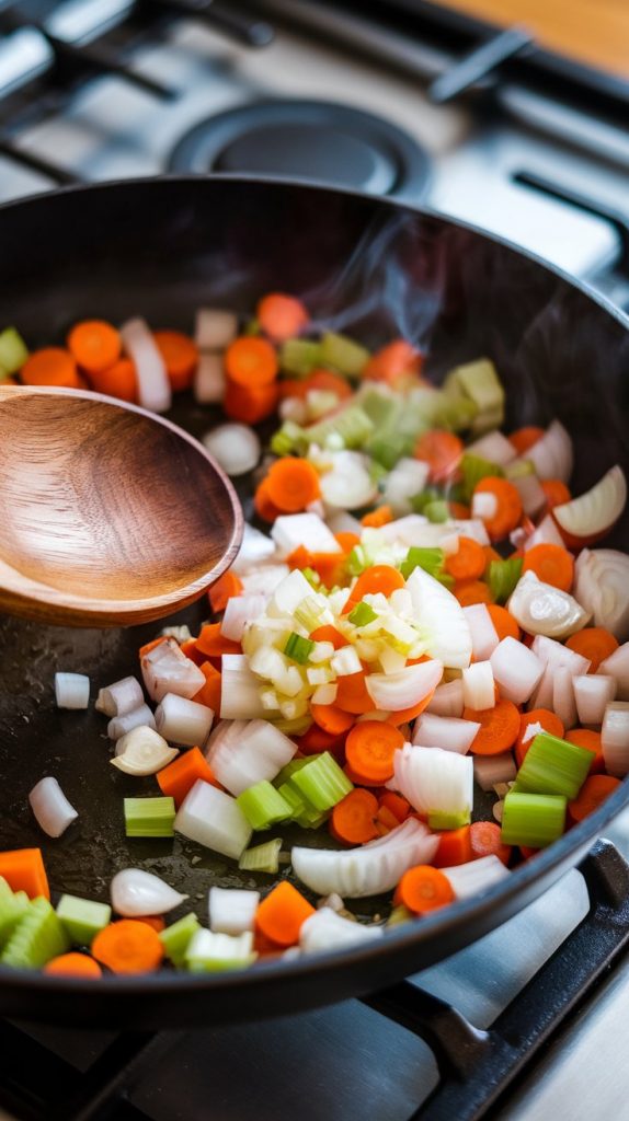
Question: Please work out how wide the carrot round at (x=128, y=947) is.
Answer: 2.0 centimeters

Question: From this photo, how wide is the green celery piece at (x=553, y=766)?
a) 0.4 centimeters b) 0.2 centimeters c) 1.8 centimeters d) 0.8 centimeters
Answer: c) 1.8 centimeters

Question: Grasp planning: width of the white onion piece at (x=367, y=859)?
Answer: 1.4 centimeters

